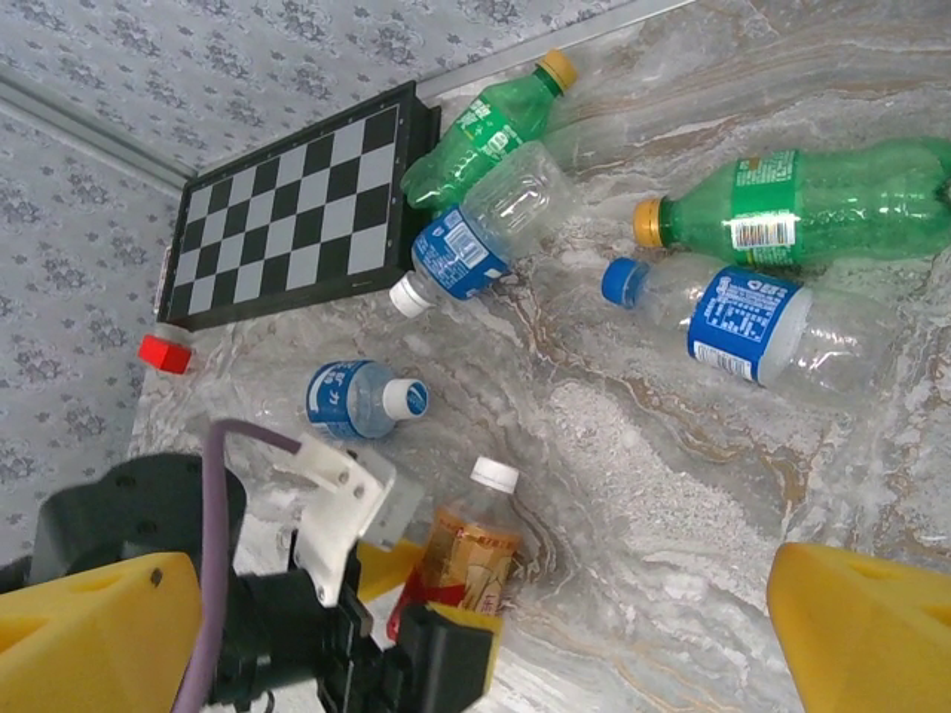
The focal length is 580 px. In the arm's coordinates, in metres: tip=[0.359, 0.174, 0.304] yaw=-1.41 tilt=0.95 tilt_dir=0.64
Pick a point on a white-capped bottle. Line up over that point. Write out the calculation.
White-capped bottle: at (358, 400)
Where the gripper would land: (762, 572)
Gap right in the picture ≈ -0.249 m
Gap up in the picture ≈ 0.127 m
Picture right, in the arm's axes = (cos(yaw), sin(yaw)) = (cos(-1.41), sin(-1.41)) = (0.160, -0.987)
Picture up, in the arm's axes = (-sin(yaw), cos(yaw)) = (0.987, 0.160)
Move = gap right × picture right + gap up × picture up = -0.249 × (0.160, -0.987) + 0.127 × (0.987, 0.160) = (0.086, 0.266) m
Goal = tip + move = (0.359, 0.174) + (0.086, 0.266) = (0.445, 0.440) m
Length of the move = √(0.086² + 0.266²) = 0.280 m
Lined up to begin with (within 0.02 m)? 0.280 ≥ 0.02, so no
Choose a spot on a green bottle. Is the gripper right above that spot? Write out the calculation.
Green bottle: at (788, 207)
Where the gripper would land: (762, 572)
Gap right in the picture ≈ 0.053 m
Gap up in the picture ≈ 0.178 m
Picture right, in the arm's axes = (cos(yaw), sin(yaw)) = (cos(-1.41), sin(-1.41)) = (0.160, -0.987)
Picture up, in the arm's axes = (-sin(yaw), cos(yaw)) = (0.987, 0.160)
Move = gap right × picture right + gap up × picture up = 0.053 × (0.160, -0.987) + 0.178 × (0.987, 0.160) = (0.184, -0.024) m
Goal = tip + move = (0.359, 0.174) + (0.184, -0.024) = (0.543, 0.150) m
Length of the move = √(0.184² + (-0.024)²) = 0.186 m
Lined up (within 0.02 m)? 0.186 ≥ 0.02, so no
